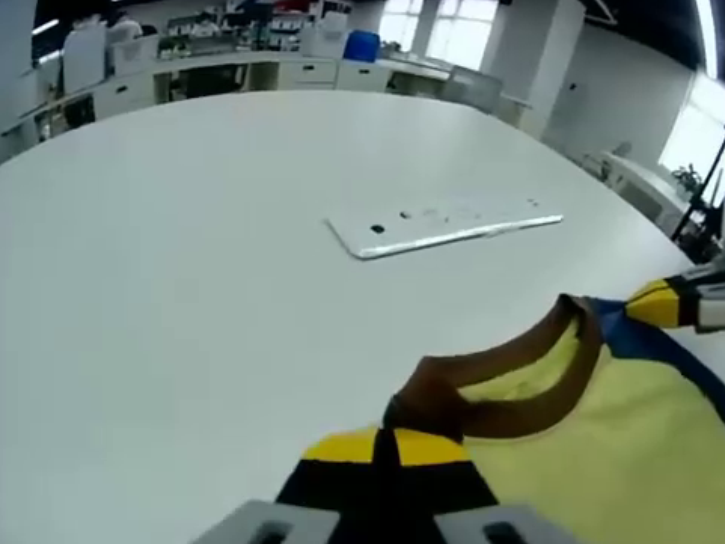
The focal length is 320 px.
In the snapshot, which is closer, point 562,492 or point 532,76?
point 562,492

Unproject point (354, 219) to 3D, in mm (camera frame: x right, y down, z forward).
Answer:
(-6, -41, 246)

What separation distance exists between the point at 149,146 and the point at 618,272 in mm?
598

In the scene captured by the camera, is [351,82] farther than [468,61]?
No

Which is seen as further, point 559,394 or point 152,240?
point 152,240

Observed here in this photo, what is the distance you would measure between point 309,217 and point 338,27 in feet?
7.332

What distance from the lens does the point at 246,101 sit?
0.530m

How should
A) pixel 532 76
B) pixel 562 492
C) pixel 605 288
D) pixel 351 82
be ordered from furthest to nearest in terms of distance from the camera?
pixel 532 76 → pixel 351 82 → pixel 605 288 → pixel 562 492

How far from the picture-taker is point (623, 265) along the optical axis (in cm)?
29.0

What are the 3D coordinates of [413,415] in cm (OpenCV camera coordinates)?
(2.0, 5.8, 11.8)

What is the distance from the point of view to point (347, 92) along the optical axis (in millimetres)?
691

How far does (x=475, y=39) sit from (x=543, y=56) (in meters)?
1.645

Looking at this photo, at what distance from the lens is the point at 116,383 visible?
11.5 centimetres

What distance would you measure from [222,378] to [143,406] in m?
0.043

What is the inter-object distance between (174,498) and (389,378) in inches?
4.51

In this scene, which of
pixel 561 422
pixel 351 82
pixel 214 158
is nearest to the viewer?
pixel 561 422

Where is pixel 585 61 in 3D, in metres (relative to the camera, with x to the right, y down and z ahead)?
(3.234, -3.289, 3.073)

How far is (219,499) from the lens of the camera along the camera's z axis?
0.296 ft

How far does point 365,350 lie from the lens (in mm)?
157

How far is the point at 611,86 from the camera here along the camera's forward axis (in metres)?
2.916

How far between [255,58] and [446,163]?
2.011 metres

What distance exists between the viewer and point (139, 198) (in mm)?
236

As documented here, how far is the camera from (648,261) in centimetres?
32.8
